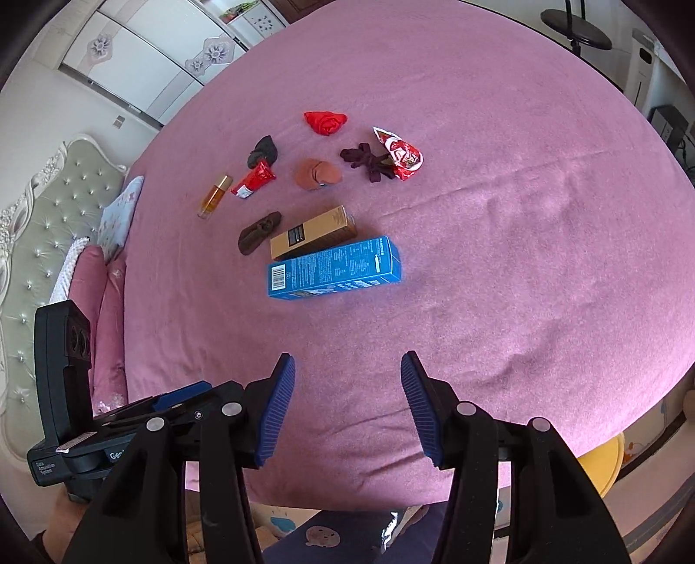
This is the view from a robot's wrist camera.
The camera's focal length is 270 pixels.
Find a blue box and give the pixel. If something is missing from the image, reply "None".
<334, 266>

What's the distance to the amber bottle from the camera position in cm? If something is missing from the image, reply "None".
54.9

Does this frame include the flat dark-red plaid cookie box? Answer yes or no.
no

